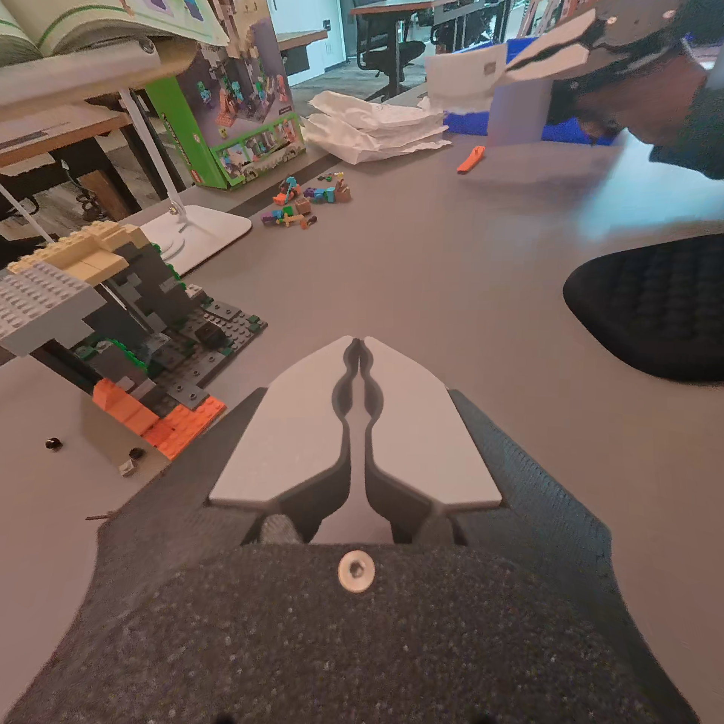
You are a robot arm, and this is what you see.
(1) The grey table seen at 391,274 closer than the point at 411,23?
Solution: Yes
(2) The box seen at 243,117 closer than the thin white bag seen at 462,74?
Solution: No
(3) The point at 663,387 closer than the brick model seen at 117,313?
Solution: Yes
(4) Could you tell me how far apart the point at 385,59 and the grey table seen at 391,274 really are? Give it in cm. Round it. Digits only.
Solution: 363
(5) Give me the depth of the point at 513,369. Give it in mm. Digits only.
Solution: 220
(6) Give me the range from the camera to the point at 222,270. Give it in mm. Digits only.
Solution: 346
